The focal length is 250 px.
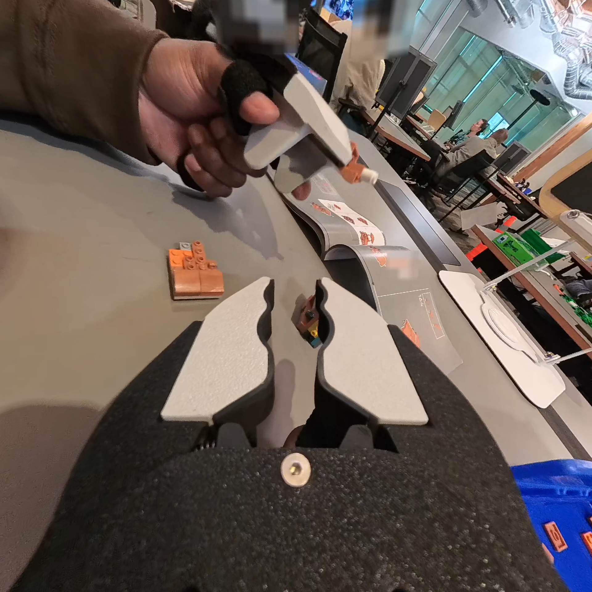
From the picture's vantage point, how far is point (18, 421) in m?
0.11

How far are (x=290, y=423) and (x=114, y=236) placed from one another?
0.18 metres

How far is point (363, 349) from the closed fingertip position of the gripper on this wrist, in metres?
0.07

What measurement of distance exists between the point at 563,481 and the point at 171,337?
8.31 inches

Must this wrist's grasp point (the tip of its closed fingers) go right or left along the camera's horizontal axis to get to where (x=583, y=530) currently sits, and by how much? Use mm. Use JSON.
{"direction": "right", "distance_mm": 262}

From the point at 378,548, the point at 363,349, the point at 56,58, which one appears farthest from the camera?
the point at 56,58

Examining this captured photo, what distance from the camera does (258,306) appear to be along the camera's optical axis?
0.10 metres

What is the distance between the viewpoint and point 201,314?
0.17m

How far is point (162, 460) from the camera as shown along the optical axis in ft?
0.18

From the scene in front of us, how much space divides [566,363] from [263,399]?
6.141 feet

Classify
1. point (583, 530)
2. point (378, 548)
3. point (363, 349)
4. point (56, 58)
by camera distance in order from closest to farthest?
1. point (378, 548)
2. point (363, 349)
3. point (56, 58)
4. point (583, 530)

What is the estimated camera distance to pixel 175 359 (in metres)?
0.08

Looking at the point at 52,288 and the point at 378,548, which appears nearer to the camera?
the point at 378,548

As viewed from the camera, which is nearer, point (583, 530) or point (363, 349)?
point (363, 349)

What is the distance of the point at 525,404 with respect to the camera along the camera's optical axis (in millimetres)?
308

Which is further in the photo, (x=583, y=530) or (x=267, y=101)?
(x=583, y=530)

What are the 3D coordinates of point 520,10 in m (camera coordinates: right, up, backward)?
(4.058, 5.166, -4.487)

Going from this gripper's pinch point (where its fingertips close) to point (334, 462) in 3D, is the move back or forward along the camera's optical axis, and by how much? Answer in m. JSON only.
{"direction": "back", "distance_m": 0.093}

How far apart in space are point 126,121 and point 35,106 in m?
0.07

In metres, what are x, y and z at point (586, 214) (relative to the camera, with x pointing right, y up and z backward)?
(0.411, 0.116, -0.351)

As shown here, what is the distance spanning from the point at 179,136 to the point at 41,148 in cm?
10.3

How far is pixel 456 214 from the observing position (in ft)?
15.62

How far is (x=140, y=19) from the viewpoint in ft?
1.06

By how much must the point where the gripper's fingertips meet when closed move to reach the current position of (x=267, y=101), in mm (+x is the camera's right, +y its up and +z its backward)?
(-17, 108, -5)

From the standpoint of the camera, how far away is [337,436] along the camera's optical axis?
16.2cm

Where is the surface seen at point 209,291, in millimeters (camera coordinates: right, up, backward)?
(-61, 3, -176)

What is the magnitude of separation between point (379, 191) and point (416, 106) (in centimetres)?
490.2
